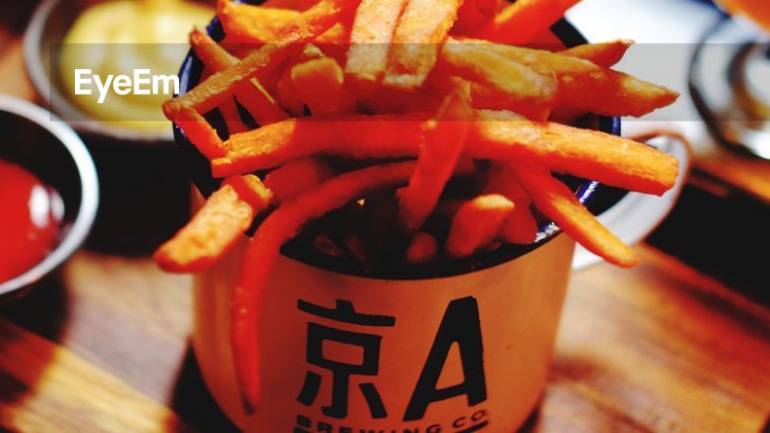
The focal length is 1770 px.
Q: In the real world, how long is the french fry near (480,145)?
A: Approximately 0.082 m
